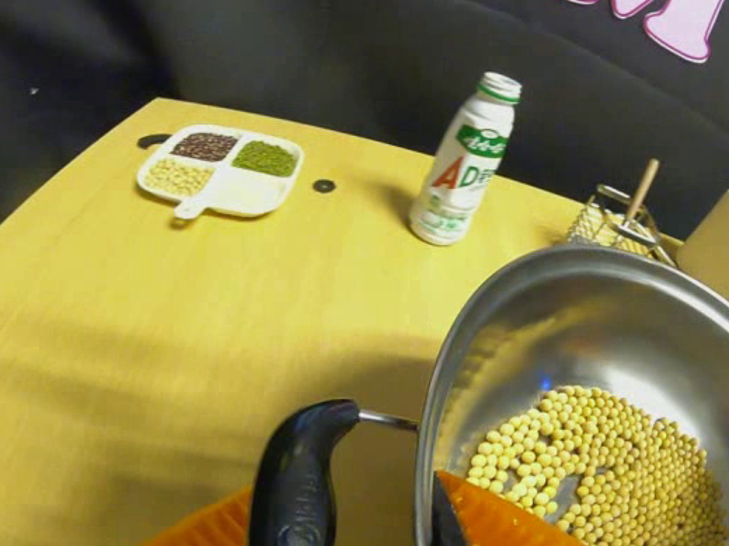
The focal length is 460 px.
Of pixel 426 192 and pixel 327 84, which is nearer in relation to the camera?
pixel 426 192

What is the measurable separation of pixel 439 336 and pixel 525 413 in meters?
0.161

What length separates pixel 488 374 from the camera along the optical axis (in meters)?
0.199

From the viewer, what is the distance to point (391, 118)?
0.656 meters

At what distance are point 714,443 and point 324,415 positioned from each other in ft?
0.875

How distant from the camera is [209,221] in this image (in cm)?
40.4

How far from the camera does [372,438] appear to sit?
0.895 ft

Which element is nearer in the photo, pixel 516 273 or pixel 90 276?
pixel 516 273

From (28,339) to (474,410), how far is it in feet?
0.977

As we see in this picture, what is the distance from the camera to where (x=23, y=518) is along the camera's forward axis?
16.2 cm

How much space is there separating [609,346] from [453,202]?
0.244m

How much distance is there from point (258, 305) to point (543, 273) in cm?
22.6

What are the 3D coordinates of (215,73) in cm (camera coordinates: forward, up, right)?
(57.4, 33.4, -21.7)

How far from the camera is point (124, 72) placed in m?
0.541

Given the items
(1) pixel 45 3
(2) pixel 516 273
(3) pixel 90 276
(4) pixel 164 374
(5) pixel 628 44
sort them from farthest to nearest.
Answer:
(5) pixel 628 44 > (1) pixel 45 3 > (3) pixel 90 276 > (4) pixel 164 374 > (2) pixel 516 273

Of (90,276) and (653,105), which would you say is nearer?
(90,276)

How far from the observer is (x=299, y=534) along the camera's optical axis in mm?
86

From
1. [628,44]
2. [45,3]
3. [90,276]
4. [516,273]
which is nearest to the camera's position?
[516,273]

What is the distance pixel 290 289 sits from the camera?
370 mm

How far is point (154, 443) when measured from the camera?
9.22 inches

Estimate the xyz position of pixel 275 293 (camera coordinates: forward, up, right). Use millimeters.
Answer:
(361, -19, -73)

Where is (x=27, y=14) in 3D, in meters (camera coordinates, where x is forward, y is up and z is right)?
(0.416, 0.447, -0.503)

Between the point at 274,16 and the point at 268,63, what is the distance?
0.084 meters
